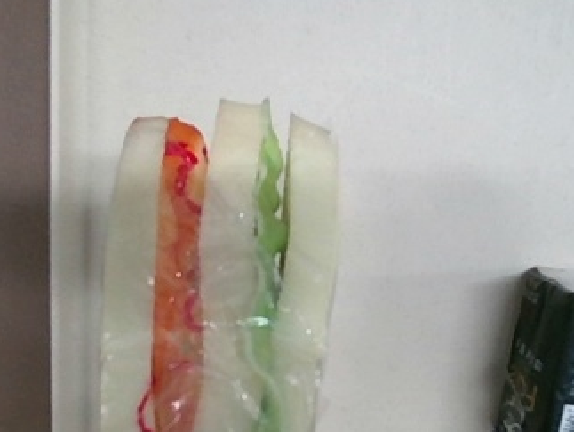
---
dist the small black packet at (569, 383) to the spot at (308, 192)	12.7 cm
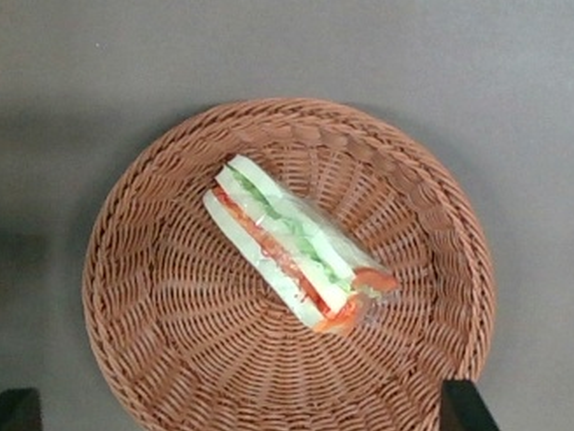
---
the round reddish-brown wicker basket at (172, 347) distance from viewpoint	55.1 cm
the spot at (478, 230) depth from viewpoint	45.8 cm
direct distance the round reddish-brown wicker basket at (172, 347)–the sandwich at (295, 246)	17.6 cm
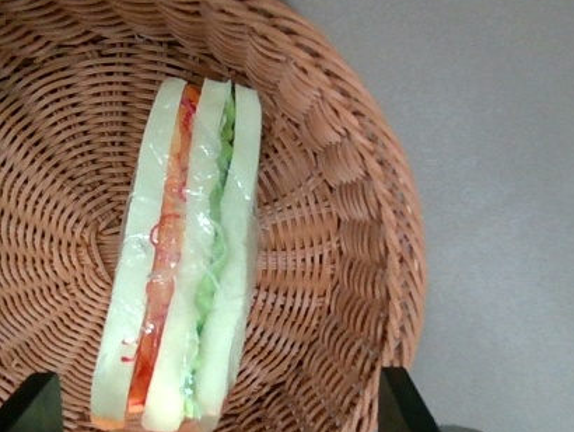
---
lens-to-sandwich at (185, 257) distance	20.3 cm
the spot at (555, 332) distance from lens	30.7 cm
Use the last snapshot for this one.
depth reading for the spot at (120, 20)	24.8 cm
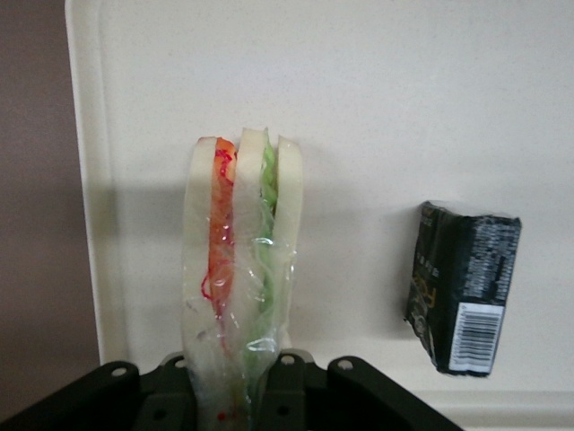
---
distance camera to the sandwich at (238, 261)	13.1 cm
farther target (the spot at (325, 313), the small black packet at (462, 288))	the spot at (325, 313)
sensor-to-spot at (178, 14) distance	18.4 cm
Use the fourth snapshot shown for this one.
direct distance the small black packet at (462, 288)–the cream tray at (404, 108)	10.0 cm
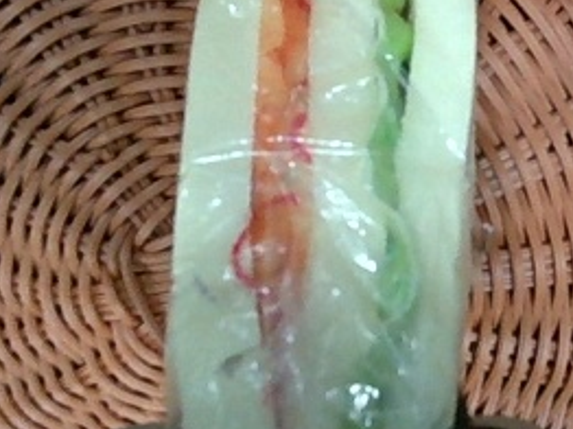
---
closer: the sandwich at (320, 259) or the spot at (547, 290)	the sandwich at (320, 259)
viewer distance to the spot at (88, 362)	23.2 cm
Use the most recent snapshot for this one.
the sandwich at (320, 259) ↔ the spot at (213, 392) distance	2.3 cm
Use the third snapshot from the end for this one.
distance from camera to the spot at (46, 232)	29.1 cm
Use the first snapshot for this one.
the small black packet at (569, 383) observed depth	22.5 cm
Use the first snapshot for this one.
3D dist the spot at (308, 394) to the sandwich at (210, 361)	2.0 cm
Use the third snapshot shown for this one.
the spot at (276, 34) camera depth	21.4 cm
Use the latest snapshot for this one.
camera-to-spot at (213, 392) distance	12.3 cm
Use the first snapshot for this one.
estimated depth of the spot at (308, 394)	13.1 cm
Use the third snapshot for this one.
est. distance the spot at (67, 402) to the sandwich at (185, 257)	17.4 cm
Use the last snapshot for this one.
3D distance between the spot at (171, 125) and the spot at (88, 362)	6.5 cm
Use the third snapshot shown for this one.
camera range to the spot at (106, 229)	28.8 cm
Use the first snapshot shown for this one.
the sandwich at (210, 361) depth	13.1 cm
